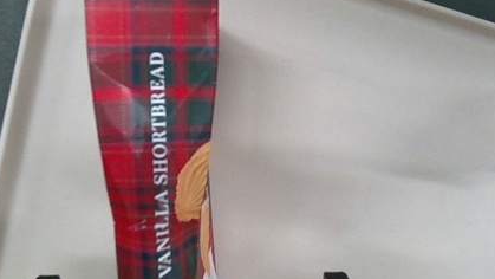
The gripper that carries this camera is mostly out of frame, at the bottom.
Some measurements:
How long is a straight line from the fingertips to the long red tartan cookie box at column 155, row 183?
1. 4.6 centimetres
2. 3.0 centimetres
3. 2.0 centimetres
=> 1
